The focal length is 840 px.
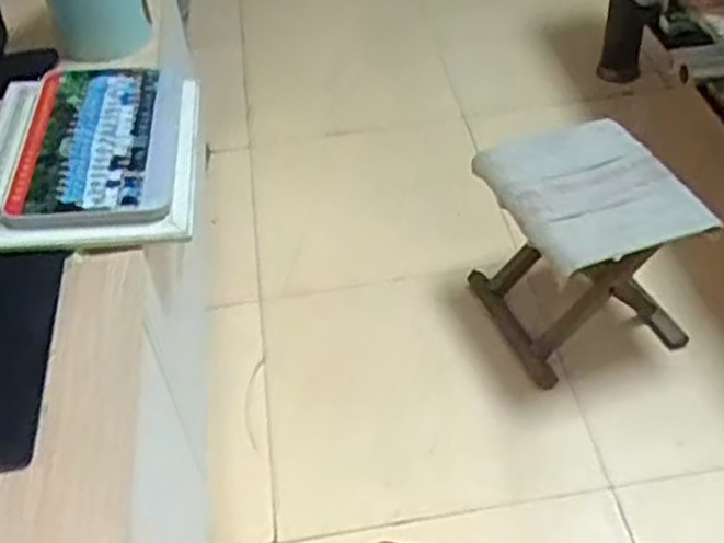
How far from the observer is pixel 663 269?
1542mm

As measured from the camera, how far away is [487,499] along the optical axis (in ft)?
4.39

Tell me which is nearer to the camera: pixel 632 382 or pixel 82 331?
pixel 82 331

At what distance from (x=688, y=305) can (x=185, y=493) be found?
3.146 feet

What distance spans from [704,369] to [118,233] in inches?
40.10

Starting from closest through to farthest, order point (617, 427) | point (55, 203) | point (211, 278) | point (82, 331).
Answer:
1. point (82, 331)
2. point (55, 203)
3. point (617, 427)
4. point (211, 278)

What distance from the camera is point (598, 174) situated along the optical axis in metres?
1.43

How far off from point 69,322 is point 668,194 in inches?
37.46

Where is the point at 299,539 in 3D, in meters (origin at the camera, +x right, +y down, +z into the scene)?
(-0.097, 0.416, 1.313)

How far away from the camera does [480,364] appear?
1501mm

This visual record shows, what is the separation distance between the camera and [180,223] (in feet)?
3.64

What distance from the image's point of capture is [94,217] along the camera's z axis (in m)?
1.10

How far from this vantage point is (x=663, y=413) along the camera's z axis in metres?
1.41

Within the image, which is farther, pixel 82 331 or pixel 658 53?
pixel 658 53

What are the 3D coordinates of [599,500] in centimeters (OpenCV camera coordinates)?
(37.2, 35.9, 131.3)

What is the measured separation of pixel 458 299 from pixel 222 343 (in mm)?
476

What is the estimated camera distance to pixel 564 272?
1261mm

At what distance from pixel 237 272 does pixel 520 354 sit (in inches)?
30.34

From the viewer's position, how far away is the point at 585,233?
4.135 feet

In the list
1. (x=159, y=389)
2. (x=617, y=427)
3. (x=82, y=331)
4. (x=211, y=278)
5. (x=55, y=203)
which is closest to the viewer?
(x=82, y=331)

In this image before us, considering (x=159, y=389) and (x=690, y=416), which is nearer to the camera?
(x=159, y=389)

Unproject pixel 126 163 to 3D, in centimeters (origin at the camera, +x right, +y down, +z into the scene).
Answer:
(-32.6, -15.0, 117.9)

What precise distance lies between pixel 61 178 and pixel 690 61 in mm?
1257
